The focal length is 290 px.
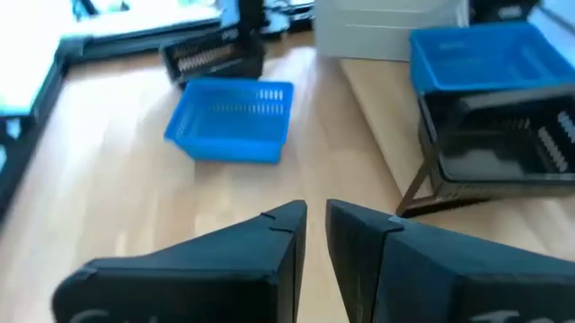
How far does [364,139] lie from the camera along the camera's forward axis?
43.3 cm

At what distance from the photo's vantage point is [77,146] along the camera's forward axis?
18.19 inches

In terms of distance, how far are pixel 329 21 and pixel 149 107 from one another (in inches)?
13.21

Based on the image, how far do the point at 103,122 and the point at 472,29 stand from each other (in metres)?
0.584

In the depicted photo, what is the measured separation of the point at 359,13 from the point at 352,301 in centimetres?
42.0

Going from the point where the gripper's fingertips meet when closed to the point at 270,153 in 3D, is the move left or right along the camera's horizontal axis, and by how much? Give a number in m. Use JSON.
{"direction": "left", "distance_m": 0.036}

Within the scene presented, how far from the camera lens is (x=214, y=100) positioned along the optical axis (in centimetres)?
45.5

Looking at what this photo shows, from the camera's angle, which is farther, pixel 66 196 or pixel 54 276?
pixel 66 196

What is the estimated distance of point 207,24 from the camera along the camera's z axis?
2.122 feet

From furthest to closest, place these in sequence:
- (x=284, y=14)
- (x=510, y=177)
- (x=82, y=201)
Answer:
(x=284, y=14)
(x=82, y=201)
(x=510, y=177)

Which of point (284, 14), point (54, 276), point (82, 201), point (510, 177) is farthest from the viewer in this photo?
point (284, 14)

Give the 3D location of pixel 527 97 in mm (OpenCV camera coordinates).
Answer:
(176, -51, 214)

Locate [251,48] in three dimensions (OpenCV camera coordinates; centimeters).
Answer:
(-7.4, -21.9, 54.5)

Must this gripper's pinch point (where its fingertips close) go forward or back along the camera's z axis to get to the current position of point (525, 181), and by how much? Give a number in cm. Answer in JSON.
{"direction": "forward", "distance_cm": 13.9}

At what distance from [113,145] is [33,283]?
0.209 m

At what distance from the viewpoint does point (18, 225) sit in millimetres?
378

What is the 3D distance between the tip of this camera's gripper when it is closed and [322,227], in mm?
251

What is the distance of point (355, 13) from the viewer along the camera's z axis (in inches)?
16.00

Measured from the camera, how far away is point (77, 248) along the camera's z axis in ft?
1.159

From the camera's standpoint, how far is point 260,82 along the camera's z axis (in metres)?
0.421

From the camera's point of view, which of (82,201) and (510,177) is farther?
(82,201)

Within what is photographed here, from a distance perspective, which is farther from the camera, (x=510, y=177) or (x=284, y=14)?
(x=284, y=14)

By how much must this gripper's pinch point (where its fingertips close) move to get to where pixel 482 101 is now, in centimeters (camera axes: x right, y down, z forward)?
(13.0, -6.5, 10.0)

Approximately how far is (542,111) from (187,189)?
0.435 m

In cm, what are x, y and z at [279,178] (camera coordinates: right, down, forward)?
(-1.5, 1.7, 40.0)

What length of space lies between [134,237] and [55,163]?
0.684 ft

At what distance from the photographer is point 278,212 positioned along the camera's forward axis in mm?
86
